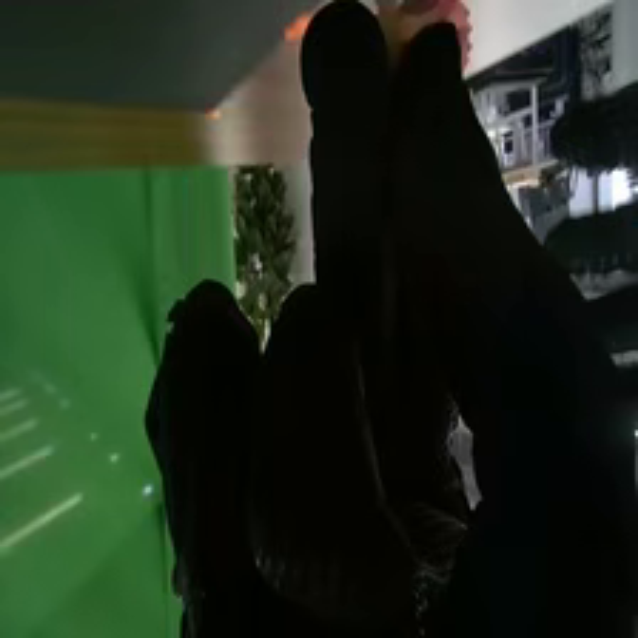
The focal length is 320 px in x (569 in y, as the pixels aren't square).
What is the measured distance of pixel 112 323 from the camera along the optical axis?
1.091 m

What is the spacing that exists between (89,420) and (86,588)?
1.002ft

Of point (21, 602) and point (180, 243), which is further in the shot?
point (180, 243)

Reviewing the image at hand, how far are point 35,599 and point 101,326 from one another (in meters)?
0.475

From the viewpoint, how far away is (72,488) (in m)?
1.006

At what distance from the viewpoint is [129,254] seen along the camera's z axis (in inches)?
44.86

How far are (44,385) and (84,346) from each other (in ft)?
0.384

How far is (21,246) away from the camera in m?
0.914

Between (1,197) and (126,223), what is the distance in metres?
0.317

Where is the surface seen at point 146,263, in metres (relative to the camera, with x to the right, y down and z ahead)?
(-0.650, -0.111, 1.187)

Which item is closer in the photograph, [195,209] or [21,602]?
[21,602]

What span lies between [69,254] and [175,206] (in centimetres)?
36.8

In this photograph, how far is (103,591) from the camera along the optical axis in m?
1.068

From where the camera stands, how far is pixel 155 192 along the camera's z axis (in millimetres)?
1214

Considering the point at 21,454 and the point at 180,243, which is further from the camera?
the point at 180,243

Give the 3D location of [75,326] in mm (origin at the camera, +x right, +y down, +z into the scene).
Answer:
(-782, 17, 1011)

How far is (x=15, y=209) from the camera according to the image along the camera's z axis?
35.81 inches

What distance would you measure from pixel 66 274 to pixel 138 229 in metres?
0.238

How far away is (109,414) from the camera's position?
108.7 centimetres

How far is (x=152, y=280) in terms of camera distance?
120.0 cm

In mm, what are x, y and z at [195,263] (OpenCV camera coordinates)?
(-518, -122, 1310)
